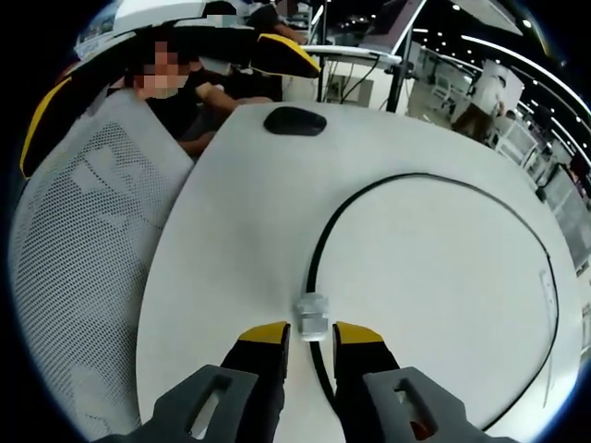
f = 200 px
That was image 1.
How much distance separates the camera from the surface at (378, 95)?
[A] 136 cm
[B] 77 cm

[A] 136 cm

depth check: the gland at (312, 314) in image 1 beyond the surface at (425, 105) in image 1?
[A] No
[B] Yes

[A] No

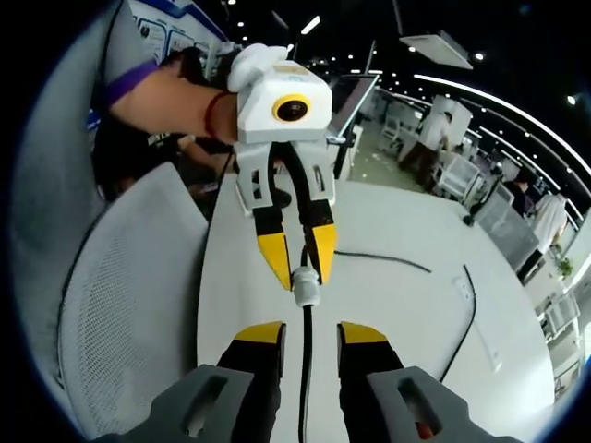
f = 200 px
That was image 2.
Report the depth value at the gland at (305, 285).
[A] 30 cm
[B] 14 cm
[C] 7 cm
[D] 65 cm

[B] 14 cm

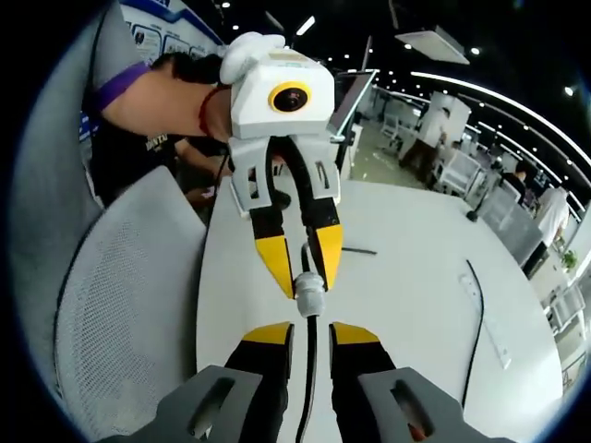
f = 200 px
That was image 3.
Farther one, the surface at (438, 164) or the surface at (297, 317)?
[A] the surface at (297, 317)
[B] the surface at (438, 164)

[B] the surface at (438, 164)

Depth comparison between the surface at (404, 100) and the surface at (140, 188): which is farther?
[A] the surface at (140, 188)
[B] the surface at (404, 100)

[B] the surface at (404, 100)

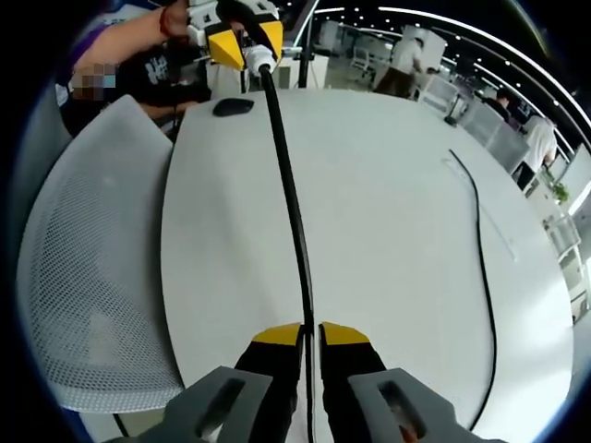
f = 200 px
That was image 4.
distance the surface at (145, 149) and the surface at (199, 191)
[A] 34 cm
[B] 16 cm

[B] 16 cm

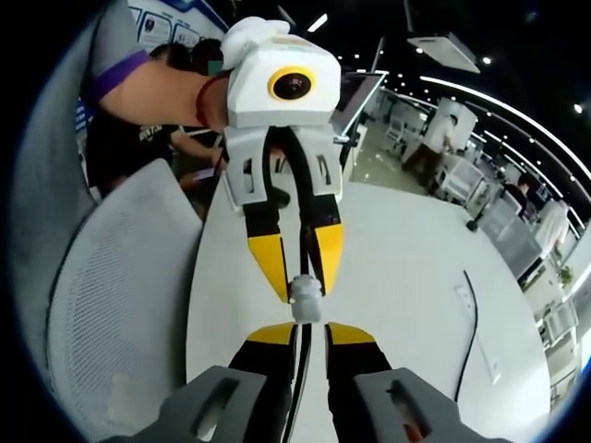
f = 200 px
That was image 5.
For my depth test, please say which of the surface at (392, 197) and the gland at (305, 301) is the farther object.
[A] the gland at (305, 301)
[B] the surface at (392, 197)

[B] the surface at (392, 197)

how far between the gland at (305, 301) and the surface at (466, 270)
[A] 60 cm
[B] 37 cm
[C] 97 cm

[A] 60 cm

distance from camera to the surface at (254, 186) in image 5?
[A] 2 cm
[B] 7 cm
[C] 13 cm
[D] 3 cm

[C] 13 cm

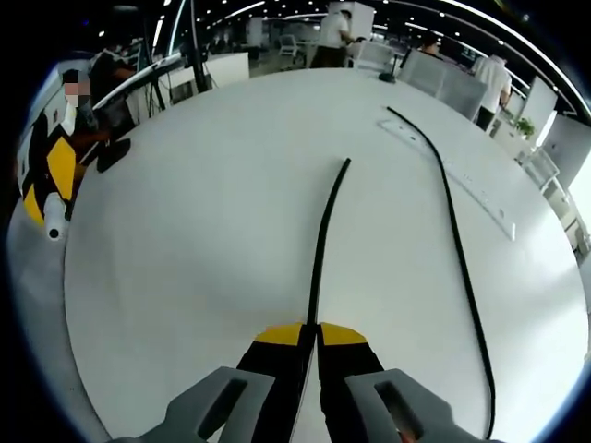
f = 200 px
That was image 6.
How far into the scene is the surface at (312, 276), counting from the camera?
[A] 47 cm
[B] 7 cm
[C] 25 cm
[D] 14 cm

[D] 14 cm

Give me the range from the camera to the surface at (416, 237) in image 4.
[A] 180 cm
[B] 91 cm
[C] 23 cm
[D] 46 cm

[C] 23 cm

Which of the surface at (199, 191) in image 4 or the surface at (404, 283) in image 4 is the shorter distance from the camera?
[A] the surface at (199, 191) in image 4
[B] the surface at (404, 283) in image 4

[B] the surface at (404, 283) in image 4

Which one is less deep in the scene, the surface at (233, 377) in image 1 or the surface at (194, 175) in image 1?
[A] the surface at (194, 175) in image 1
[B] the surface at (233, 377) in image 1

[B] the surface at (233, 377) in image 1

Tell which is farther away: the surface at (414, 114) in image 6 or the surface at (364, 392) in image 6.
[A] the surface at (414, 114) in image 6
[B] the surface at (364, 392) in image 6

[A] the surface at (414, 114) in image 6

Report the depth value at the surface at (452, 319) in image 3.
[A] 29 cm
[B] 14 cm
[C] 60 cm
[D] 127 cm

[A] 29 cm

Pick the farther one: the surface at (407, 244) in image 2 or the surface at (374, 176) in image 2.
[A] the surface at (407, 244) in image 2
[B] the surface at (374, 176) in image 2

[B] the surface at (374, 176) in image 2

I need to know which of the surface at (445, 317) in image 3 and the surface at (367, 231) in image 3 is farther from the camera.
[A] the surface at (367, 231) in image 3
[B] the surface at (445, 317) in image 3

[A] the surface at (367, 231) in image 3

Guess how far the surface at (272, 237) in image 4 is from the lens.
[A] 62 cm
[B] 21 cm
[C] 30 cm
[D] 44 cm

[B] 21 cm

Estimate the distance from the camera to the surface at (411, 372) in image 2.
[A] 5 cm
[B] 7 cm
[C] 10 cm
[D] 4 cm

[A] 5 cm

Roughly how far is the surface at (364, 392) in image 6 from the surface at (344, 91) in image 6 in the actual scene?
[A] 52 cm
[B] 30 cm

[A] 52 cm

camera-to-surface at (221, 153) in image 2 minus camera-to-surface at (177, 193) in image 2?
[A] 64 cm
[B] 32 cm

[A] 64 cm

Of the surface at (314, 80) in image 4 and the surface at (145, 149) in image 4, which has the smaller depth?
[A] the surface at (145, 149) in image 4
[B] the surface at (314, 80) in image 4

[A] the surface at (145, 149) in image 4

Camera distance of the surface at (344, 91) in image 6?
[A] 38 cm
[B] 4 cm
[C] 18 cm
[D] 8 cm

[A] 38 cm

